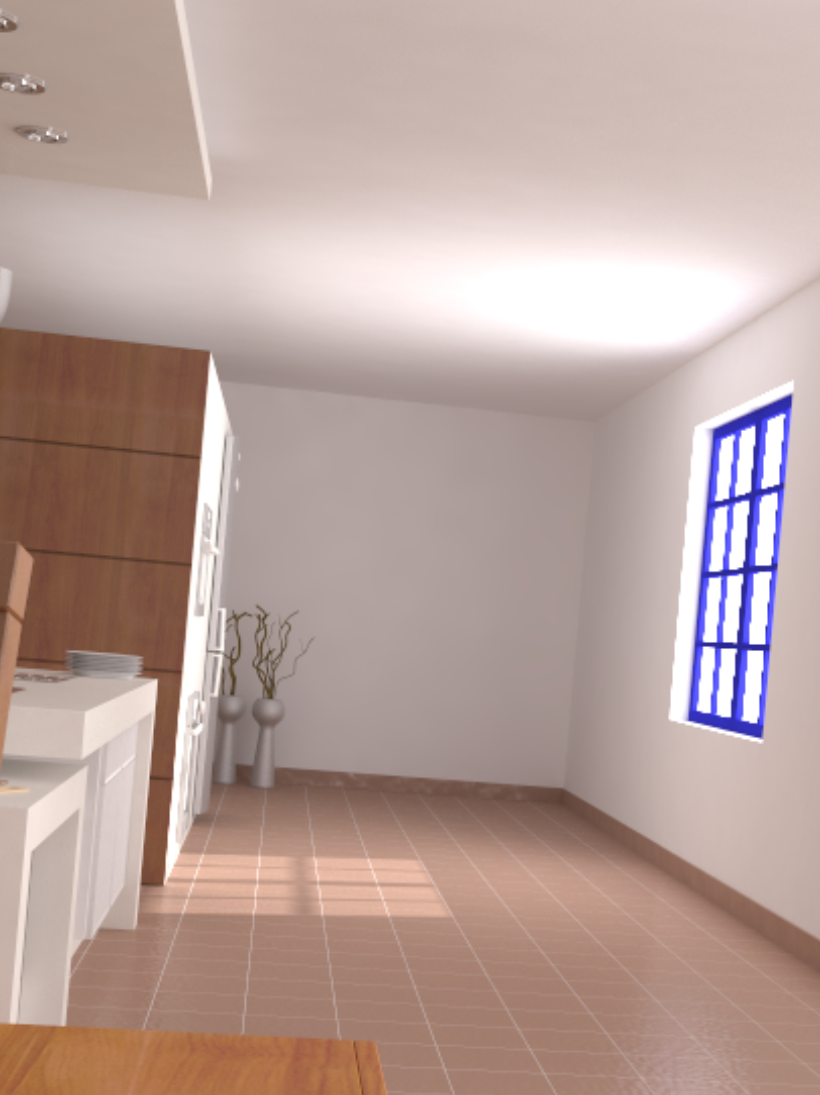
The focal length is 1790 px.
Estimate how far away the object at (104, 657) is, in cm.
560.2
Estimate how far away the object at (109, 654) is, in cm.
560.2
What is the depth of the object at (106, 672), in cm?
560.2
